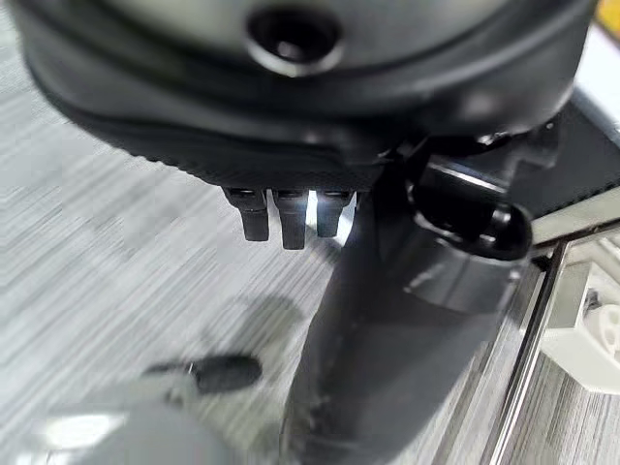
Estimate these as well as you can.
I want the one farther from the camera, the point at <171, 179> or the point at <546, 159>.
That's the point at <171, 179>.
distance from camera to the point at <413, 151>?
It's about 6.0 cm away.
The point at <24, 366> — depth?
Estimated at 47.0 cm.
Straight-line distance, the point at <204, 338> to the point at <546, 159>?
That's roughly 60.8 cm.
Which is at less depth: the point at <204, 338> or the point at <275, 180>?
The point at <275, 180> is in front.
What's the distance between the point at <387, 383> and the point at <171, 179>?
Approximately 66.5 cm.
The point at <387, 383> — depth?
Looks like 7.1 cm.
